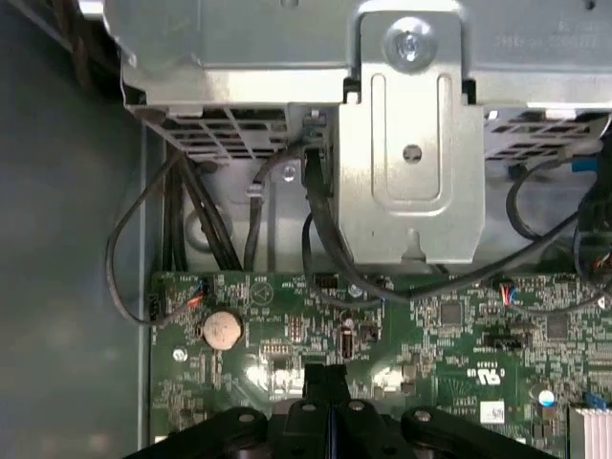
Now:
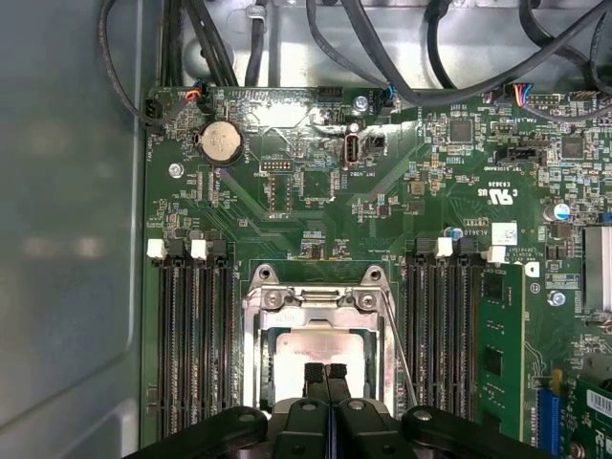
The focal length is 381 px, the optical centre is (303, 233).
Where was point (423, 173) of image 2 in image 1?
[414, 355]
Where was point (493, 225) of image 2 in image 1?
[482, 403]
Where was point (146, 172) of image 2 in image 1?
[151, 355]
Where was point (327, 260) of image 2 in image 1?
hidden
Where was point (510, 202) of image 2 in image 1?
[497, 381]
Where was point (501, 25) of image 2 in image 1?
[490, 198]
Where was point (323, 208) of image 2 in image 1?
hidden
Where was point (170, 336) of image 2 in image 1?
out of view
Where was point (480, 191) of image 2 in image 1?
[469, 372]
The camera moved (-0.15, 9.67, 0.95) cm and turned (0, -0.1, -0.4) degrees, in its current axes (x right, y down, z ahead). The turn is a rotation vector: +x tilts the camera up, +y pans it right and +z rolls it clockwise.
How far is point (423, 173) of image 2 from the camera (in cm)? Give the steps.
Same point in image 1: (414, 355)
Lens distortion: small
Corrected for the turn = (414, 355) rotated by (0, 0.1, 0.4) degrees = (414, 356)
Parallax in y = 356 − 173 = 183 px
Pixels from centre = 356 − 233 = 123 px
Depth = (focal length × move down − pixels from centre × move ahead) / parallax = (381 × 9.67 − 123 × 0.95) / 183 = (3684.27 − 116.85) / 183 = 3567.42 / 183 = 19.5 cm
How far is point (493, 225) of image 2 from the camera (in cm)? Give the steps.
Same point in image 1: (482, 403)
Lens distortion: small
Corrected for the turn = (482, 403) rotated by (0, 0.1, 0.4) degrees = (482, 404)
Parallax in y = 404 − 225 = 179 px
Pixels from centre = 404 − 233 = 171 px
Depth = (focal length × move down − pixels from centre × move ahead) / parallax = (381 × 9.67 − 171 × 0.95) / 179 = (3684.27 − 162.45) / 179 = 3521.82 / 179 = 19.7 cm
